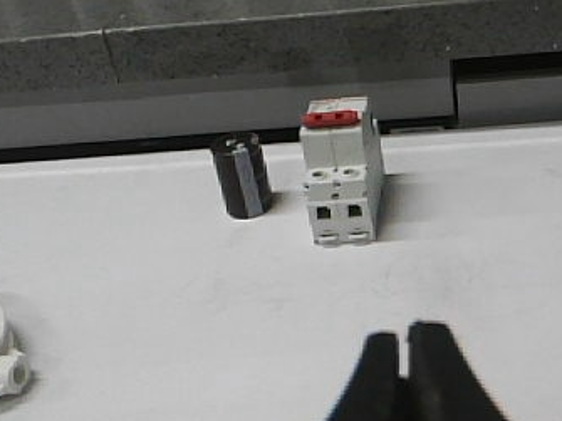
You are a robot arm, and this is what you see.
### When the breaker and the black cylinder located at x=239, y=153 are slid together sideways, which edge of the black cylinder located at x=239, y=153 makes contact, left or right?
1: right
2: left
1

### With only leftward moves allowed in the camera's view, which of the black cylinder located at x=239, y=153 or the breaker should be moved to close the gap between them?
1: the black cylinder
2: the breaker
2

